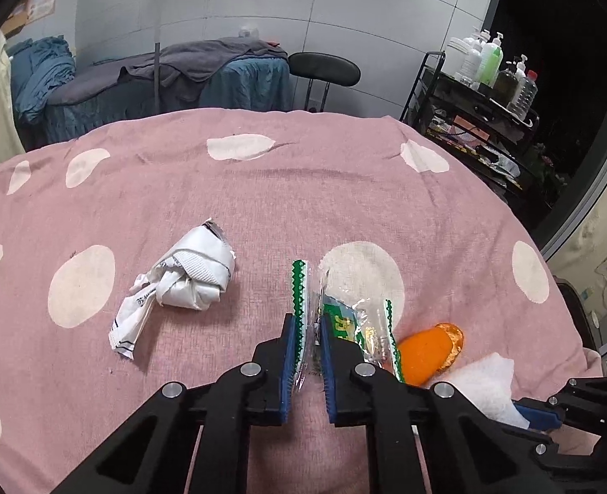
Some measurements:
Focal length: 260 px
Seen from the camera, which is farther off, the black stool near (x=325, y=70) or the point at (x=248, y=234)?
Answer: My answer is the black stool near (x=325, y=70).
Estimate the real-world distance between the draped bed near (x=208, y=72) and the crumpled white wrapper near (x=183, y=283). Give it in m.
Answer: The distance is about 0.700m.
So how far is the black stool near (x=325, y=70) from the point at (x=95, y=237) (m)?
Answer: My estimate is 1.085m.
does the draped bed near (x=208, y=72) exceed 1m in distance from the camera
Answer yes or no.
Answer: no
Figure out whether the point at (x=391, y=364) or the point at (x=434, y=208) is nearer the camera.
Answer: The point at (x=391, y=364) is nearer.
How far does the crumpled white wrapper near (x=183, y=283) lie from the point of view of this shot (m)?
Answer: Roughly 0.110m from the viewpoint.
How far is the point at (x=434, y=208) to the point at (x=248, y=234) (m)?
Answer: It comes to 0.157m.
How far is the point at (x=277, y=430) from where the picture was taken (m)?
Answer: That's 0.096m.
